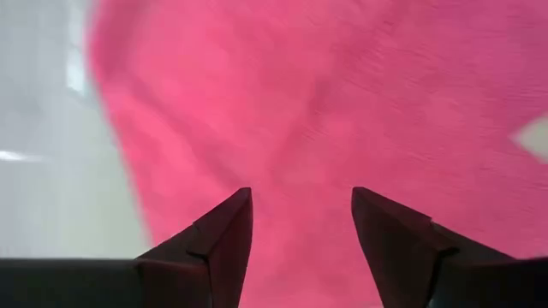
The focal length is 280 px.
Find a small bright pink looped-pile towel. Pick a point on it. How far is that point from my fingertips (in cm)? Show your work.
Where the fingertips would meet: at (302, 205), depth ≈ 11.0 cm
Small bright pink looped-pile towel: at (300, 98), depth ≈ 17.7 cm
Forward = object depth − fingertip depth = 17.7 − 11.0 = 6.7 cm
Right of the fingertips ≈ 0.5 cm
Down from the fingertips ≈ -5.6 cm
Total distance = √(forward² + right² + down²) = √(6.7² + 0.5² + (-5.6)²) = 8.7 cm
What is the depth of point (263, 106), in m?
0.184
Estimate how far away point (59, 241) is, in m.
0.238
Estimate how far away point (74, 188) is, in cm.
23.1
